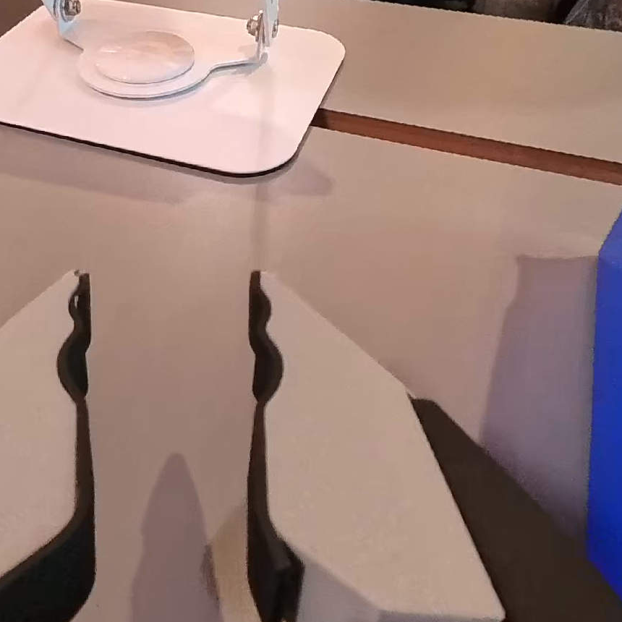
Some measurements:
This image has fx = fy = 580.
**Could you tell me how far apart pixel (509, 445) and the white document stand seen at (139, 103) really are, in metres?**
approx. 0.263 metres

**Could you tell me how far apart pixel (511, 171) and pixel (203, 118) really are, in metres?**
approx. 0.164 metres

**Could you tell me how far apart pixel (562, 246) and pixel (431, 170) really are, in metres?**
approx. 0.072 metres

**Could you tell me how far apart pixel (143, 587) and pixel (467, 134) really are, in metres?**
approx. 0.289 metres

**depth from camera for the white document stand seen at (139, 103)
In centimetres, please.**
approx. 33.4 centimetres

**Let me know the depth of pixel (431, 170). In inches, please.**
approx. 12.8 inches

